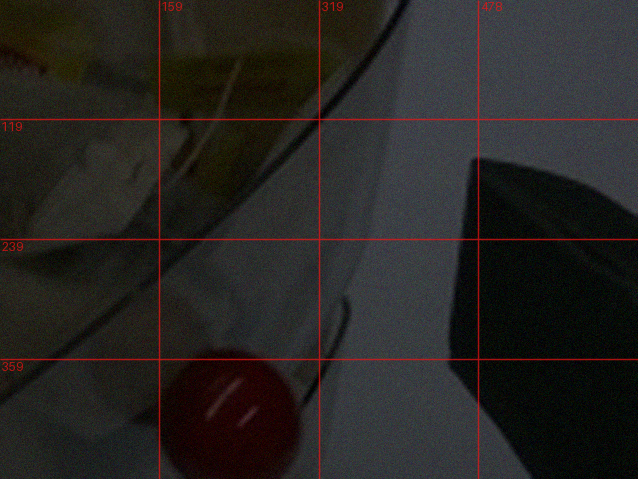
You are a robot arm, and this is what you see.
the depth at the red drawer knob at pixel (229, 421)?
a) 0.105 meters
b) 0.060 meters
a
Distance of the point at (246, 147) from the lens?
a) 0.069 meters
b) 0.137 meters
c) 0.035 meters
b
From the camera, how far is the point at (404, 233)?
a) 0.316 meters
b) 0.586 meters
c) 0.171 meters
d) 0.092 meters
a
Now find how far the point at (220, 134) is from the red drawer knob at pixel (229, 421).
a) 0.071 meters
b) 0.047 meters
b
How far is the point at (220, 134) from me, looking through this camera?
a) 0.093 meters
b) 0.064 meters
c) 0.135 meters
c
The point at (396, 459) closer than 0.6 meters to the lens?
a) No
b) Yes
b
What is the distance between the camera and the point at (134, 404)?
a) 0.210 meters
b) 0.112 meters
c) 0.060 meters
b
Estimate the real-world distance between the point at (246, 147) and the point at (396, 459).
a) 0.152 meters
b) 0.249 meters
a
